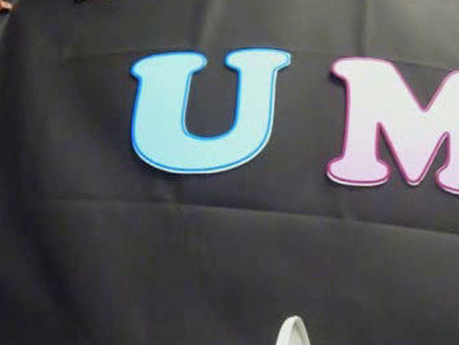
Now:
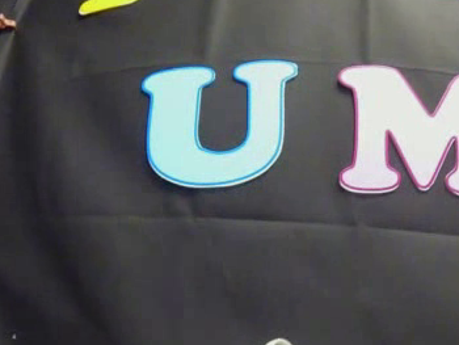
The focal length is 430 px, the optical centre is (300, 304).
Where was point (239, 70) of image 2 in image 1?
[231, 57]
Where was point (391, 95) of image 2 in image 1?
[384, 88]
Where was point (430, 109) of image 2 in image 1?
[423, 104]
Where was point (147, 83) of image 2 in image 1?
[137, 67]
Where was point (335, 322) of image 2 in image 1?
[315, 316]
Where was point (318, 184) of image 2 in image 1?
[305, 174]
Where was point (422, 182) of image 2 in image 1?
[412, 177]
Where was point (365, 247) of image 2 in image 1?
[350, 240]
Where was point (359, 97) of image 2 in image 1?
[352, 89]
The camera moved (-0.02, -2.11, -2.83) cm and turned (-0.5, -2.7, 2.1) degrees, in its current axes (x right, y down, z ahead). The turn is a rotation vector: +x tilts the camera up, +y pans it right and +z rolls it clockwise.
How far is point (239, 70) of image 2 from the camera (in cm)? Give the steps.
Match in image 1: (231, 57)
Lens distortion: too large to triangulate
Depth by eye ≈ 77.2 cm
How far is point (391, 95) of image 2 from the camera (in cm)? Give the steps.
Match in image 1: (384, 88)
Lens distortion: too large to triangulate
Depth by eye ≈ 77.1 cm
